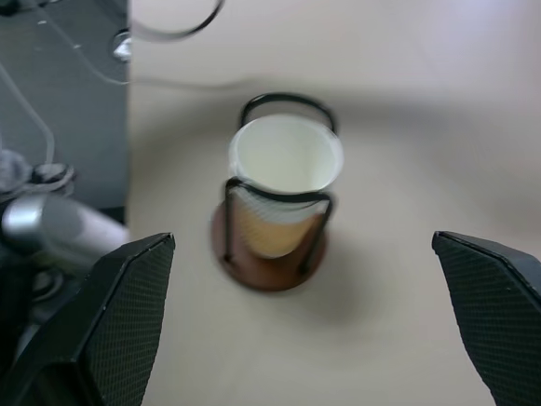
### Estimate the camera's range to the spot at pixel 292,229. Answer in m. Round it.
About 0.26 meters from the camera.

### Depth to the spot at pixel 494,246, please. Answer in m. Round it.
Approximately 0.08 meters.

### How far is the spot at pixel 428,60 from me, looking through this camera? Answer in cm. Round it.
51 centimeters.

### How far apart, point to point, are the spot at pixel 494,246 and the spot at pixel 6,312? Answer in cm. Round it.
I'd say 42 centimeters.

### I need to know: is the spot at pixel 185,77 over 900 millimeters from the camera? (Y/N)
N

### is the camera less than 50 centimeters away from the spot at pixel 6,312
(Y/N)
Y

